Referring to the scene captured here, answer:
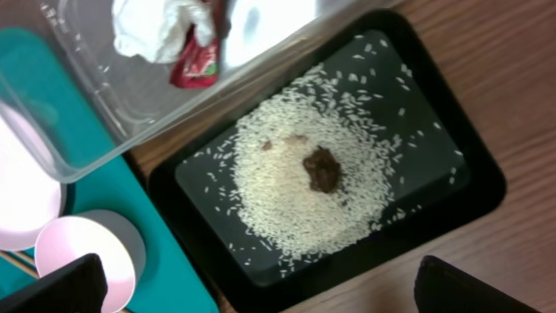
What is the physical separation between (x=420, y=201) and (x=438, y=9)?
0.17 meters

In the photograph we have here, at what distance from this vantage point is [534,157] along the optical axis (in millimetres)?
294

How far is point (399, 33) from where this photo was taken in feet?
0.90

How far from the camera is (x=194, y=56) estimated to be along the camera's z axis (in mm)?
282

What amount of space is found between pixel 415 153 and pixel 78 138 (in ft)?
1.15

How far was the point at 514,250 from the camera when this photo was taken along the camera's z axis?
0.32 m

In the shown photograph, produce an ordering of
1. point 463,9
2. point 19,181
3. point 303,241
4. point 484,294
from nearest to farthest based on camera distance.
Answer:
point 484,294 → point 463,9 → point 303,241 → point 19,181

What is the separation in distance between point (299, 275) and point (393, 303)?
102mm

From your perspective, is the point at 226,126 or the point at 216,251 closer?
the point at 226,126

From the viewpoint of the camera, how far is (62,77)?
1.076ft

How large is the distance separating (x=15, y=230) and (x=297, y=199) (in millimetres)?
357

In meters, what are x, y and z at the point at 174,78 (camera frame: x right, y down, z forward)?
(-0.089, -0.067, 0.276)

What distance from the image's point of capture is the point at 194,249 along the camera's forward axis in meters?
0.33

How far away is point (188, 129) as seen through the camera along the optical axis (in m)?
0.33

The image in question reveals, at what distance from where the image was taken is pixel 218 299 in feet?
1.25

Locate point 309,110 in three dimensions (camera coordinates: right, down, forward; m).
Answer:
(0.029, -0.043, 0.307)

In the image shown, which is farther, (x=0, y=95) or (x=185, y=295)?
(x=185, y=295)

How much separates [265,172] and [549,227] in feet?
0.86

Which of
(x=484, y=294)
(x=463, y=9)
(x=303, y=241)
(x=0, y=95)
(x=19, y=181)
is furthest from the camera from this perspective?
(x=19, y=181)

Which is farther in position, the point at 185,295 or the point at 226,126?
the point at 185,295

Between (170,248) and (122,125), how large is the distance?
148 mm

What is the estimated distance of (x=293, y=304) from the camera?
322mm

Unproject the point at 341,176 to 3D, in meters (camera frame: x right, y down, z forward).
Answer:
(0.060, 0.018, 0.314)
